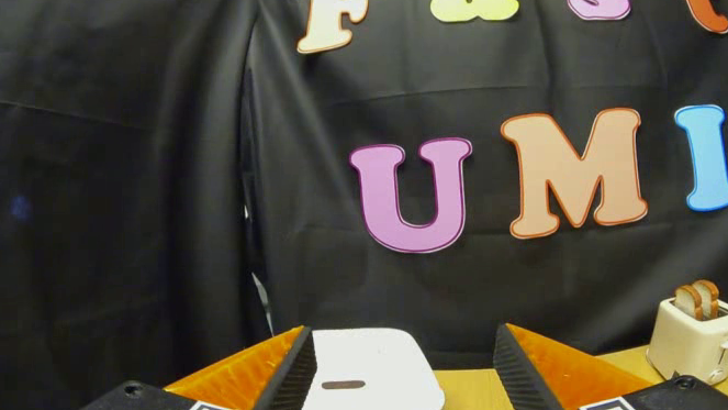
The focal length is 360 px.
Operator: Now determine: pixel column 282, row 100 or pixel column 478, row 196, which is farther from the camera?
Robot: pixel column 282, row 100
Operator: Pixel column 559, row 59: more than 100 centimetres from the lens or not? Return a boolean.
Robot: false
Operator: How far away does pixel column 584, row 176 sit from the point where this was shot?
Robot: ~62.9 centimetres
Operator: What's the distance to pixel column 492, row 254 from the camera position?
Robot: ~73.7 centimetres
